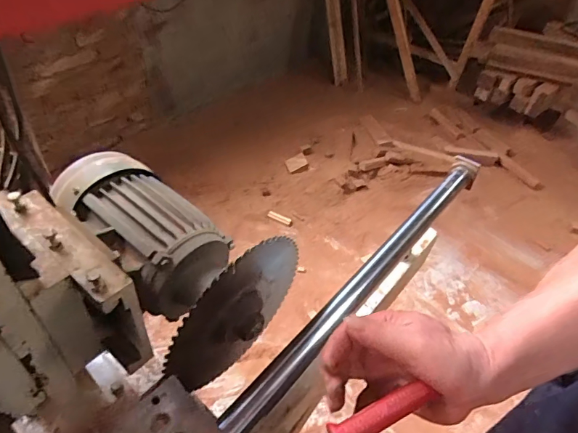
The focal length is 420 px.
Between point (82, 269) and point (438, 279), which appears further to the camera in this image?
point (438, 279)

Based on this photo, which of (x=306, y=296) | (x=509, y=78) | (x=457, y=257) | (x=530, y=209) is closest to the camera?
(x=306, y=296)

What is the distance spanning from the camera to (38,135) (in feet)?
5.39

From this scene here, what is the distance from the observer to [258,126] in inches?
81.47

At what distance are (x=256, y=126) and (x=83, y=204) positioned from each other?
5.040 ft

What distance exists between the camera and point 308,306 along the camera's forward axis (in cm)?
139.8

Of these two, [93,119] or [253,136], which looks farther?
[253,136]

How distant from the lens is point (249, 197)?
1.75 meters

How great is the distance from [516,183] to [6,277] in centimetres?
197.8

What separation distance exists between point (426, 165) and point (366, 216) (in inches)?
17.13

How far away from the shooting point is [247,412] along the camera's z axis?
0.48m

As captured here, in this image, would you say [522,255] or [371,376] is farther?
[522,255]

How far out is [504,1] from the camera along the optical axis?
2033 millimetres

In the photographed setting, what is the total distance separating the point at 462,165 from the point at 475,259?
3.014ft

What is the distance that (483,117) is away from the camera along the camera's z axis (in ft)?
6.86

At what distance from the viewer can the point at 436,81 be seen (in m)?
2.29

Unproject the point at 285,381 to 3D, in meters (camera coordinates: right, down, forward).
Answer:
(-0.005, 0.199, 0.505)

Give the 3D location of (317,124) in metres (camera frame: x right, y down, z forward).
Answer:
(0.143, -0.457, 2.088)

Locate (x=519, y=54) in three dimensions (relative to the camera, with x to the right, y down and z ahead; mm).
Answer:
(1080, -757, 1967)

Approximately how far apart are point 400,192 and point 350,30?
3.408ft

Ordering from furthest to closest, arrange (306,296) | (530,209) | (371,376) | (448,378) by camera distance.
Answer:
1. (530,209)
2. (306,296)
3. (371,376)
4. (448,378)

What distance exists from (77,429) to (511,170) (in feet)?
6.34

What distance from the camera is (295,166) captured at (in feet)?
5.97
